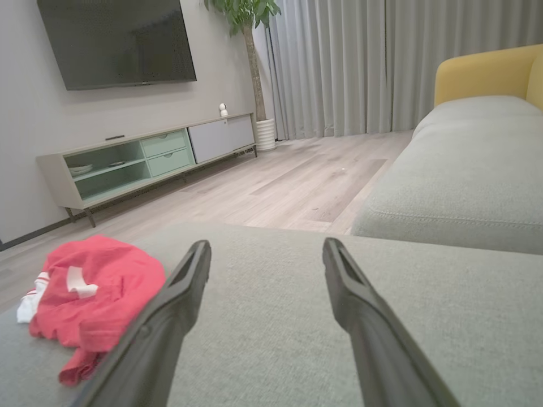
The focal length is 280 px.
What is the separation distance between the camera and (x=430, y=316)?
225mm

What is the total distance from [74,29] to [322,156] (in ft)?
6.951

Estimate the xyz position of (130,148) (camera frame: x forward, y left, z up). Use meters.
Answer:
(2.093, 1.060, 0.409)

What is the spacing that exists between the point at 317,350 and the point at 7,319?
41.8 cm

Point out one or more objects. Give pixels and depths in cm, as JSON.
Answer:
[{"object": "long sofa", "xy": [494, 158], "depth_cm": 64.7}, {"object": "dark television", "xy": [121, 39], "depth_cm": 214.0}]

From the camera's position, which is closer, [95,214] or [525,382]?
[525,382]

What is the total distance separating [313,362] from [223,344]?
3.14 inches

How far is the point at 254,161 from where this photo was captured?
9.972ft

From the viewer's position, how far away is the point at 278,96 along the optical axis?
4.068 meters

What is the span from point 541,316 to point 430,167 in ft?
1.746

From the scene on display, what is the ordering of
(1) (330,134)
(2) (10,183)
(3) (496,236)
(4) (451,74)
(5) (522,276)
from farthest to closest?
(1) (330,134) → (4) (451,74) → (2) (10,183) → (3) (496,236) → (5) (522,276)

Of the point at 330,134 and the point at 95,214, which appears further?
the point at 330,134

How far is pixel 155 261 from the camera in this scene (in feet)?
1.229

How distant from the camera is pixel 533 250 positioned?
1.402 feet

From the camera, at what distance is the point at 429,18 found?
2922mm

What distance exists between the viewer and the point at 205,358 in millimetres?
222

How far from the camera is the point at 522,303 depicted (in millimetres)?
226

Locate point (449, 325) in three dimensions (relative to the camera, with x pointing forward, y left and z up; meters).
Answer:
(0.214, -0.141, -0.096)
